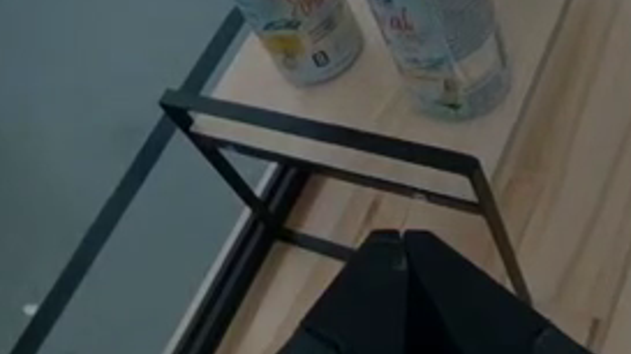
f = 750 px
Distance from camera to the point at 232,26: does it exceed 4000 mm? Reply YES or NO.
NO.
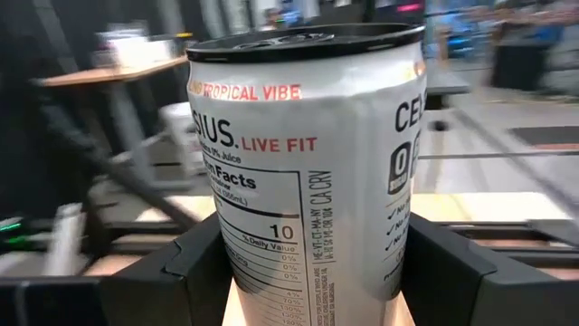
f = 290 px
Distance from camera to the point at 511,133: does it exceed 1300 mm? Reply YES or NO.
YES.
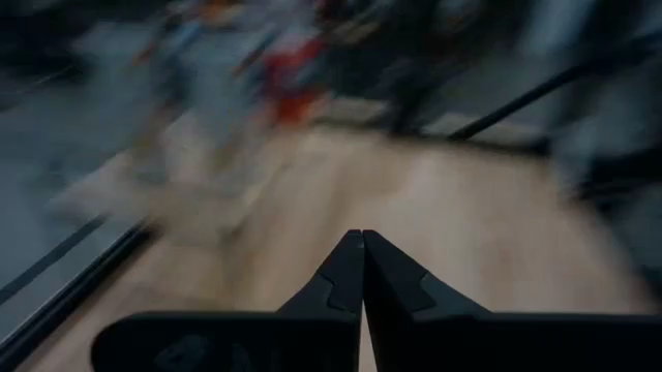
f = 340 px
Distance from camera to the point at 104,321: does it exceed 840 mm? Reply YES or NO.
NO.
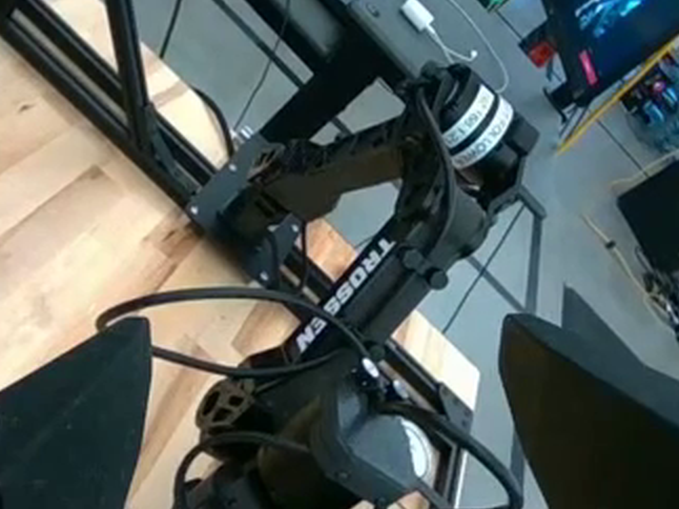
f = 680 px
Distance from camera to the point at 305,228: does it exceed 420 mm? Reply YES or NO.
YES.
